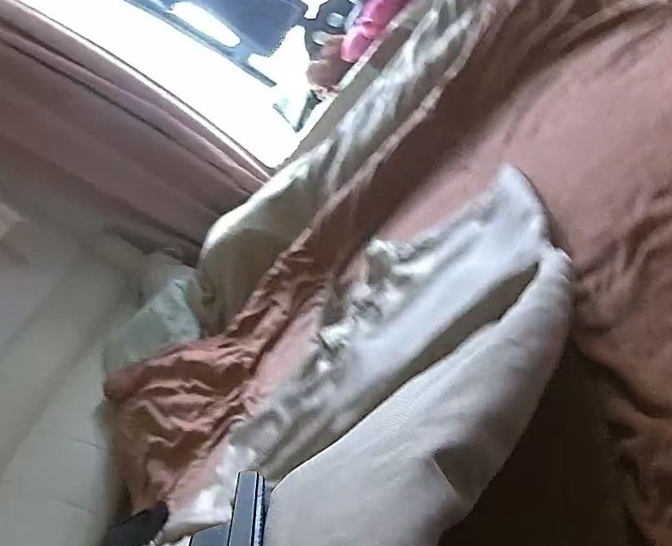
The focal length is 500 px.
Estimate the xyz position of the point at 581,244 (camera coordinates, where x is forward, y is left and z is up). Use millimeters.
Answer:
(402, -211, 31)

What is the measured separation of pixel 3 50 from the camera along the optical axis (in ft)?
5.06

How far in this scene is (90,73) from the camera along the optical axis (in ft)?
5.39

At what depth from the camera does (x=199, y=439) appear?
1010 millimetres

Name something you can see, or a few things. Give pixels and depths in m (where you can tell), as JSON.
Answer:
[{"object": "pale couch", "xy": [20, 461], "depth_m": 1.245}, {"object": "jacket", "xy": [403, 427]}]

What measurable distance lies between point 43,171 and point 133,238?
492mm

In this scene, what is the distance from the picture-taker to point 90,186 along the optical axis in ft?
6.14

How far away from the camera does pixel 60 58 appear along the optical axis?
159.6 cm

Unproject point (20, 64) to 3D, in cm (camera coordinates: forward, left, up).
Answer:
(158.5, 117.0, 86.9)

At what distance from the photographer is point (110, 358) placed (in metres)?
1.55

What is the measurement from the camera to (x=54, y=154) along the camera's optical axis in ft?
5.87

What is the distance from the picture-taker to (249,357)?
42.62 inches
